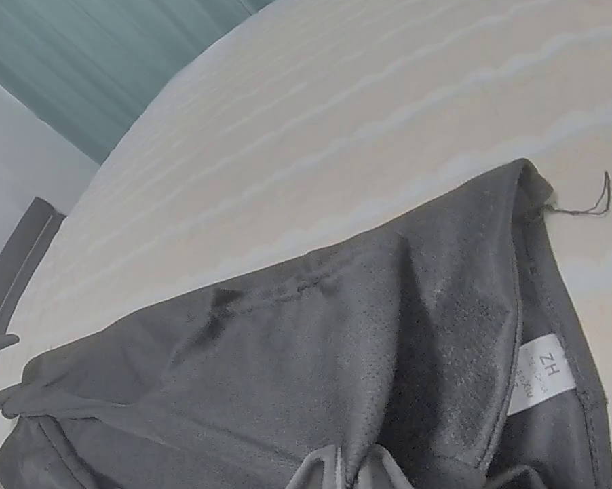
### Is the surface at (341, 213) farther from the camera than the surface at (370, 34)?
no

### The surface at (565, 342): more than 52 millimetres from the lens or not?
yes

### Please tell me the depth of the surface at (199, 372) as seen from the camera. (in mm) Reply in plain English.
Its depth is about 175 millimetres.

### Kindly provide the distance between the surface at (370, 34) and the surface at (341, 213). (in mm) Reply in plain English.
About 266 millimetres.

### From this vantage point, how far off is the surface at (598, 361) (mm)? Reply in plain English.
Somewhere near 88 millimetres.

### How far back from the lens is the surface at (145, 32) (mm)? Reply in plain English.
Depth: 1567 millimetres.

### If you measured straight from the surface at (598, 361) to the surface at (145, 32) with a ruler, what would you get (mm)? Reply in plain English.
About 2062 millimetres apart.

